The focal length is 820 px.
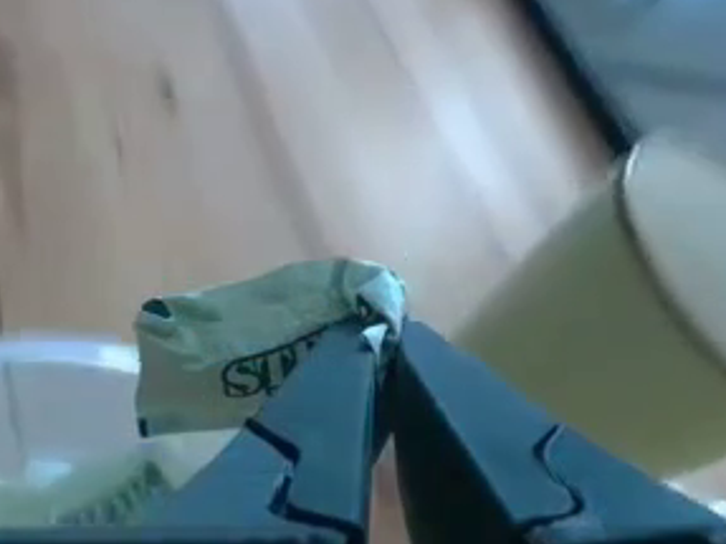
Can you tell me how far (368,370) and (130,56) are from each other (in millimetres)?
277

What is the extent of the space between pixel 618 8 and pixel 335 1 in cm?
267.0

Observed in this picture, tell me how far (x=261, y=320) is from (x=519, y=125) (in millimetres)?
370

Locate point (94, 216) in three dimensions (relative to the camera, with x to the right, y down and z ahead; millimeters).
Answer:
(-93, -19, 282)

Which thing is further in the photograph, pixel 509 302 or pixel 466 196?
pixel 466 196

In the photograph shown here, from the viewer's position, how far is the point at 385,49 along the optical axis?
0.432 meters

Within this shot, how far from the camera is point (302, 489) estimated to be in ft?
0.215

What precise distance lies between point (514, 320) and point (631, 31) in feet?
9.092

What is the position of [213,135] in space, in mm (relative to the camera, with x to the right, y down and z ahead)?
(-61, -56, 332)

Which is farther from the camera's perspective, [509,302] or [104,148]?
[104,148]

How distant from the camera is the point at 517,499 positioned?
0.219 feet

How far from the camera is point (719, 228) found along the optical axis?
254 millimetres

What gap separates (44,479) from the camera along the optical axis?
220 millimetres

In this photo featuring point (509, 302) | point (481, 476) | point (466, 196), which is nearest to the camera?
point (481, 476)

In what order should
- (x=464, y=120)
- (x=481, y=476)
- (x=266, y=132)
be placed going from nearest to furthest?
(x=481, y=476), (x=266, y=132), (x=464, y=120)

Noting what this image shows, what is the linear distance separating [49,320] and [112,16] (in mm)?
150

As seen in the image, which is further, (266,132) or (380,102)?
(380,102)

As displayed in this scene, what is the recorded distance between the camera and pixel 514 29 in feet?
1.714

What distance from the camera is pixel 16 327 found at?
0.246 m

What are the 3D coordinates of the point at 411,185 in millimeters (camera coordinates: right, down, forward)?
(22, -40, 381)

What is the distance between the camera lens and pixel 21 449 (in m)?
0.224

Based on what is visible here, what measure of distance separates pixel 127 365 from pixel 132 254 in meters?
0.090

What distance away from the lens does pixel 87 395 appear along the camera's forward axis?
208 millimetres
